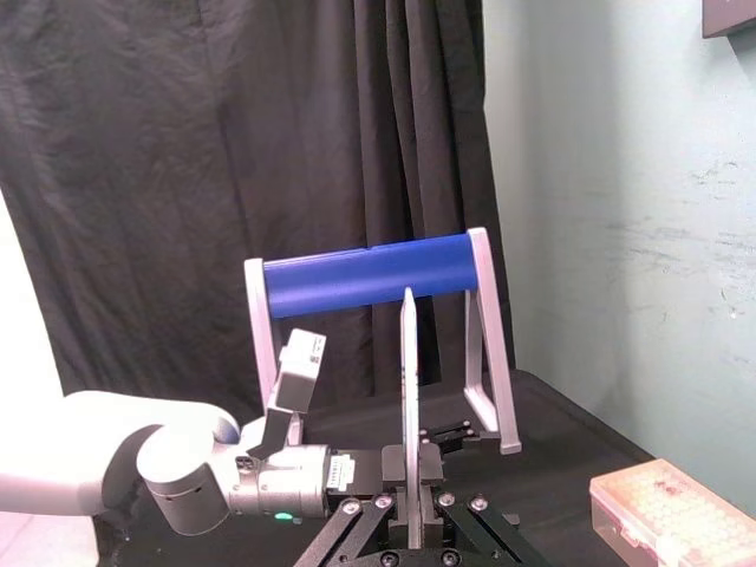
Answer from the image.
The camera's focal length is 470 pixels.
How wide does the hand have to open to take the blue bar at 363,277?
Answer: Around 6.6 centimetres, I'd say.
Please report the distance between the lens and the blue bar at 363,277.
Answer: About 56.8 centimetres.
